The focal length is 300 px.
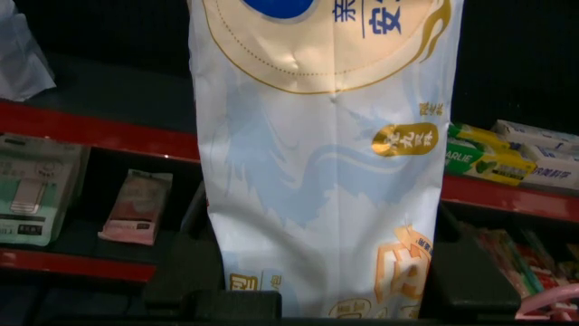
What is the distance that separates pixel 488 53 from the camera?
0.61 meters

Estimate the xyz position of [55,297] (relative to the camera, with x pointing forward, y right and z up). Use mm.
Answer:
(877, -680, -387)

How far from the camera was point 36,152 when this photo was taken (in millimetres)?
679

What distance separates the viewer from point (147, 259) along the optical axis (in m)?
0.68

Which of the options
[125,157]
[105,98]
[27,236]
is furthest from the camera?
[125,157]

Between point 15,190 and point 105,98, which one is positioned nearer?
point 105,98

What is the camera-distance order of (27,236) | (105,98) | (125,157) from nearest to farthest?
(105,98), (27,236), (125,157)

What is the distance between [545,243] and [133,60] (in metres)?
1.21

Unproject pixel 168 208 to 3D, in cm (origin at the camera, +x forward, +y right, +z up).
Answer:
(77.2, -30.7, -11.2)

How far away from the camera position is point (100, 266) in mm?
658

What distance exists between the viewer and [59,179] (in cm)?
67.3

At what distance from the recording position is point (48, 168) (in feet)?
2.21

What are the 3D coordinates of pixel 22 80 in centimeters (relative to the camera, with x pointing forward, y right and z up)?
(38.3, -34.1, 11.0)

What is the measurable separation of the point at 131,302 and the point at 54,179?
45.9 cm

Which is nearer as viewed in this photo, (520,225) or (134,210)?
(134,210)

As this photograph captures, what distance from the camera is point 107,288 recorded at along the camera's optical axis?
0.91 metres

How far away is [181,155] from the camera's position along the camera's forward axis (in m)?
0.41

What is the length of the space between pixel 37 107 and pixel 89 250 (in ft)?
1.30

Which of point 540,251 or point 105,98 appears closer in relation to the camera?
point 105,98

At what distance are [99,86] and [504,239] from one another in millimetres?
1070

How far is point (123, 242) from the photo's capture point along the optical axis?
69.2cm

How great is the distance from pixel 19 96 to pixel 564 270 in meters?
1.29

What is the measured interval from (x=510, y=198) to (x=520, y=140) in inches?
3.90
